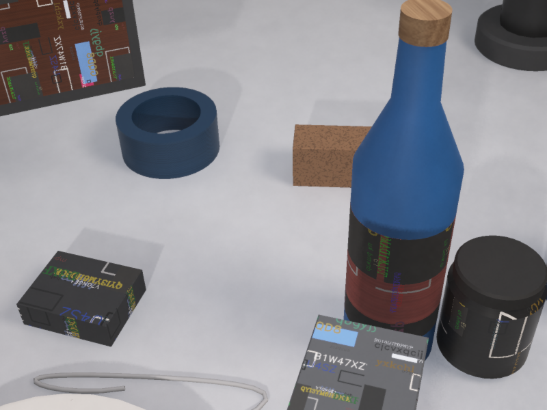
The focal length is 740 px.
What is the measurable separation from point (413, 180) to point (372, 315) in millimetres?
133

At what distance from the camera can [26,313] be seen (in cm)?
63.8

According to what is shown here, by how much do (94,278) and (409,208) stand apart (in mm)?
305

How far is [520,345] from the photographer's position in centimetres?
56.9

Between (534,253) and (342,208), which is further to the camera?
(342,208)

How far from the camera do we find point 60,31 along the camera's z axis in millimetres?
628

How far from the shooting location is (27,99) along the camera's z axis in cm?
65.4

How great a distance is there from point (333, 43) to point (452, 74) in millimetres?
173

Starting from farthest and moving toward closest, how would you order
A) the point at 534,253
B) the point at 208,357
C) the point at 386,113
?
1. the point at 208,357
2. the point at 534,253
3. the point at 386,113

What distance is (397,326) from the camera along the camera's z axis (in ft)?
1.853

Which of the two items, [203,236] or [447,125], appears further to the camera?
[203,236]

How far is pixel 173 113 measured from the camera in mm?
860

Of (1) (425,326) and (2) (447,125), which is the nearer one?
(2) (447,125)

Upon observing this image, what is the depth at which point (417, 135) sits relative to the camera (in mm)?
470

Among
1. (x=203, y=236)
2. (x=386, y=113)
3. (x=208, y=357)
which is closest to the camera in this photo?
(x=386, y=113)

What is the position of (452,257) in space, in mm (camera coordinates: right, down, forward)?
(170, 50, 703)

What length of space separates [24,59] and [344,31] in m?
0.540

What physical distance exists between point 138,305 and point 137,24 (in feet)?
1.810

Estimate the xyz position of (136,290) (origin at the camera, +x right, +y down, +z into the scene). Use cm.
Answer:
(-12.2, 7.6, 65.8)

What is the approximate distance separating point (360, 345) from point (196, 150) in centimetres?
46.7

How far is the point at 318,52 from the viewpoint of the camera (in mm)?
1007

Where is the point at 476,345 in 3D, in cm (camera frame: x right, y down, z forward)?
(15.6, 10.8, 56.9)

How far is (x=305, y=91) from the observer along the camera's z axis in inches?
36.76
